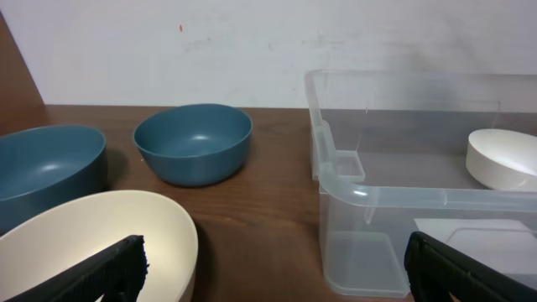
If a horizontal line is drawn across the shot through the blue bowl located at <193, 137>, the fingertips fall below it.
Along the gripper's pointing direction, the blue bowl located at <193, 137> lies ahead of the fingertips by 361 millimeters.
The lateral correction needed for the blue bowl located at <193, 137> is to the left.
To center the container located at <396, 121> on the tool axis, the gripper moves 190 millimeters to the right and 67 millimeters down.
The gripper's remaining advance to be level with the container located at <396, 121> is 318 millimeters.
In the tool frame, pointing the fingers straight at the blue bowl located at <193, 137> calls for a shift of 133 millimeters to the left and 113 millimeters down.
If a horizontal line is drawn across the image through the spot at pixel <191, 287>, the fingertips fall above it.
